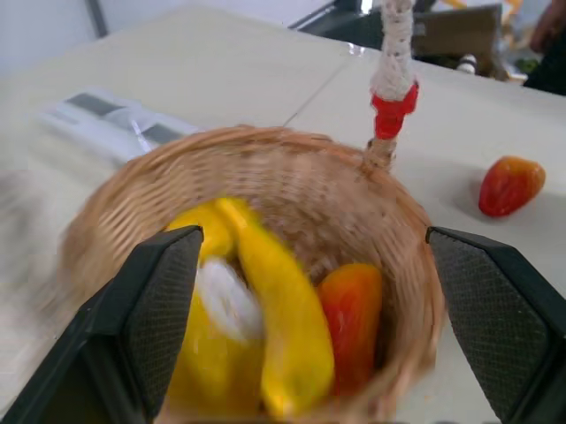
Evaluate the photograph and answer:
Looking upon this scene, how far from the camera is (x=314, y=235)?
0.27 m

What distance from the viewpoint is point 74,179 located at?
352 mm

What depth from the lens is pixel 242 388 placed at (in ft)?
0.58

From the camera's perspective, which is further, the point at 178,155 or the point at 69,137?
the point at 69,137

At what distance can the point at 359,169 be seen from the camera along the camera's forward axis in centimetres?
22.4

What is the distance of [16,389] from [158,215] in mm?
142

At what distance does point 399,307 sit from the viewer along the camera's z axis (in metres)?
0.21

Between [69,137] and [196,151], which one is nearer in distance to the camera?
[196,151]

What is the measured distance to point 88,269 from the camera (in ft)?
0.62

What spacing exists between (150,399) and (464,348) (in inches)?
2.85

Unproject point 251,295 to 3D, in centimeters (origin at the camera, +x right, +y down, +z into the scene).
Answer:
(-1.9, 5.0, 21.4)

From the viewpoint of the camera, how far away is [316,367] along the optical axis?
17.1 cm

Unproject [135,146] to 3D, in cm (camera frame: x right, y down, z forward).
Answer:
(-14.4, -6.6, 33.8)

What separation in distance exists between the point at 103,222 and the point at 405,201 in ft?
0.59

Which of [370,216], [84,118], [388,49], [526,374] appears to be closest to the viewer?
[526,374]

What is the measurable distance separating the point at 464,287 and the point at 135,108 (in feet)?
1.29

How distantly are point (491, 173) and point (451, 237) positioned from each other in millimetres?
295

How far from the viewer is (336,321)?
0.20 meters

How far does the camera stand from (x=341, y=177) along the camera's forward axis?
0.24 meters

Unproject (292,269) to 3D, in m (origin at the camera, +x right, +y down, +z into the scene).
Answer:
(0.006, 0.034, 0.213)

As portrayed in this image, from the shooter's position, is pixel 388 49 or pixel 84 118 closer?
pixel 388 49

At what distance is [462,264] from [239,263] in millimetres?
163

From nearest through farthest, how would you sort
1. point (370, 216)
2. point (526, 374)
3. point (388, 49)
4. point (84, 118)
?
point (526, 374), point (388, 49), point (370, 216), point (84, 118)
